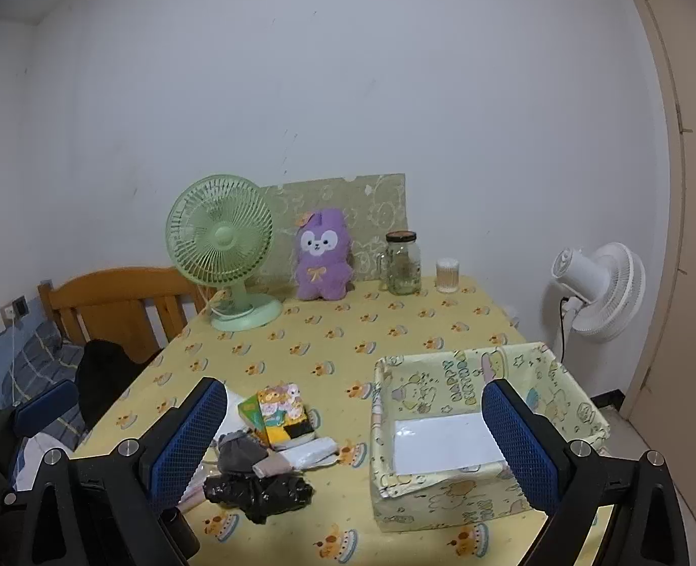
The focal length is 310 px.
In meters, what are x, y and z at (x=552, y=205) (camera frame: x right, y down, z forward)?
(0.588, -0.229, 0.742)

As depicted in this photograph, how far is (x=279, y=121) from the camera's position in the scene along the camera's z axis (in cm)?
70.6

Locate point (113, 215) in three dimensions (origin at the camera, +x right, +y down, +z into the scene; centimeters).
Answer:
(-76.0, -22.4, 78.6)

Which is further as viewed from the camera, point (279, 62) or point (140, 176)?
point (140, 176)

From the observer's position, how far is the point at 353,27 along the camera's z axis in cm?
60.8

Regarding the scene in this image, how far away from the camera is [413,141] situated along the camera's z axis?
2.351 feet

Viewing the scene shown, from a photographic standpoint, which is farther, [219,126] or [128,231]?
[128,231]

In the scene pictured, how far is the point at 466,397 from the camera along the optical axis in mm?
315

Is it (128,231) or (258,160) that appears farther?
(128,231)

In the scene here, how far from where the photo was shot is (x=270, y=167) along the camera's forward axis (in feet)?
2.46

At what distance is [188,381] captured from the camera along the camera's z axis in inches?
18.14

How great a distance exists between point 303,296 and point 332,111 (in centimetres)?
47.1

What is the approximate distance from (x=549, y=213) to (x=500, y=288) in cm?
27.1

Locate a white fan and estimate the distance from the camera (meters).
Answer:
(598, 289), 0.612 meters

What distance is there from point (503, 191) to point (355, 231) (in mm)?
421

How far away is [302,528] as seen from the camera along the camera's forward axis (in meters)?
0.22

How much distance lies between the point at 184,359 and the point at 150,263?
48.3 centimetres

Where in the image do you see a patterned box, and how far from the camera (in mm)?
[457,498], 177 mm

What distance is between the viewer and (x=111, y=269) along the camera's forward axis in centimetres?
83.2
